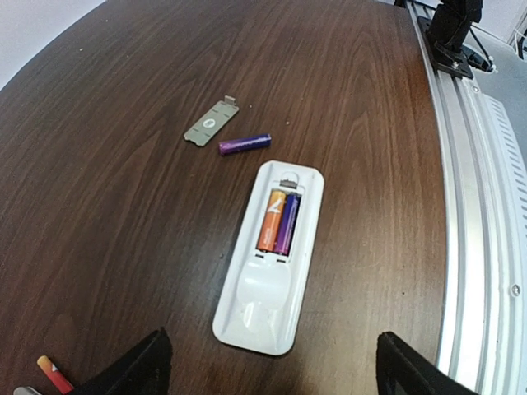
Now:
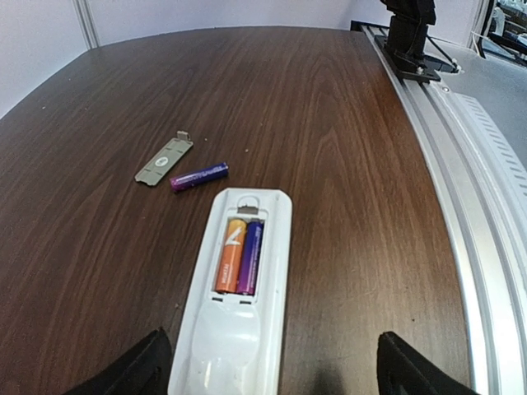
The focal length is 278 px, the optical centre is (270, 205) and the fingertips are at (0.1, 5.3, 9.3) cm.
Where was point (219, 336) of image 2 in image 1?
[258, 285]
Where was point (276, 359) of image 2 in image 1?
[298, 307]
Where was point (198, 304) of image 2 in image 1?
[243, 258]
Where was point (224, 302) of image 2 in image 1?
[264, 259]
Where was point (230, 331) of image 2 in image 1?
[267, 282]
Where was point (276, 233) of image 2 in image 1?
[309, 207]
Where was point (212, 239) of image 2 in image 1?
[257, 206]
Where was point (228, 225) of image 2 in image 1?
[271, 195]
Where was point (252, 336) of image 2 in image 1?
[283, 287]
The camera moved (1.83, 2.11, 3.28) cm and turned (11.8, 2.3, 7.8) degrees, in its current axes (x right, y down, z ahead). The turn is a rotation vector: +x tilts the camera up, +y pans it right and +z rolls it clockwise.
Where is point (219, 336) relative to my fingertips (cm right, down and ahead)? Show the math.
Same point in image 1: (258, 285)
Lens distortion: too large to triangulate
Depth ≈ 11.2 cm
Right of the camera ≈ -2.3 cm
Down from the camera ≈ 5.8 cm
Offset = (right, down, depth) - fingertips = (-2.3, 5.8, 11.2) - (0.1, 5.3, 9.3) = (-2.4, 0.5, 1.9) cm
Between the fingers? maybe
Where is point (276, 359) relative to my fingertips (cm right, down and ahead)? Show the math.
Same point in image 1: (298, 307)
Lens distortion: too large to triangulate
Depth ≈ 11.0 cm
Right of the camera ≈ 0.2 cm
Down from the camera ≈ 6.8 cm
Offset = (right, down, depth) - fingertips = (0.2, 6.8, 11.0) - (0.1, 5.3, 9.3) = (0.1, 1.5, 1.7) cm
Between the fingers? no
